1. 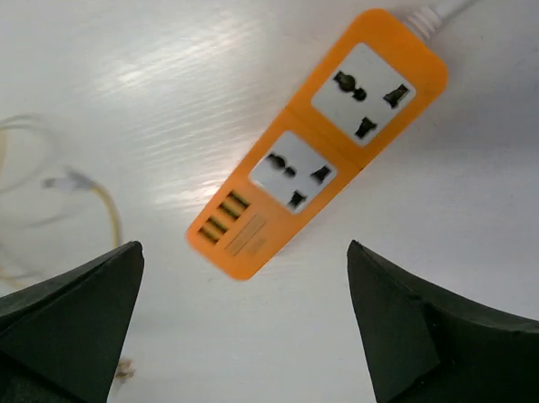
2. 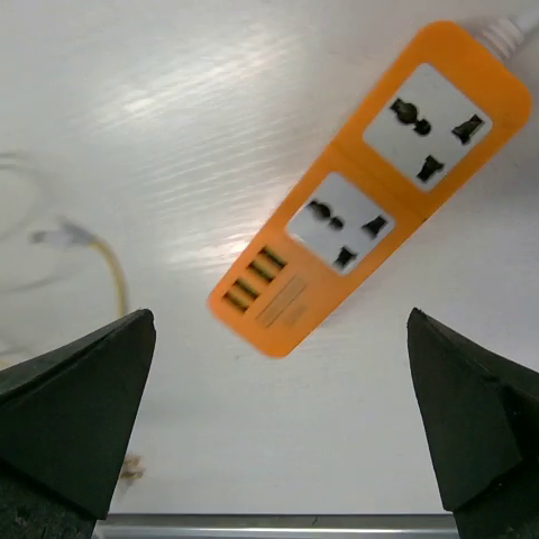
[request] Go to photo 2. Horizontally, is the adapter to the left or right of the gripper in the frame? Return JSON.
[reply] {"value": "right"}
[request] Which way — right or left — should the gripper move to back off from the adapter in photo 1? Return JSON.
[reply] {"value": "left"}
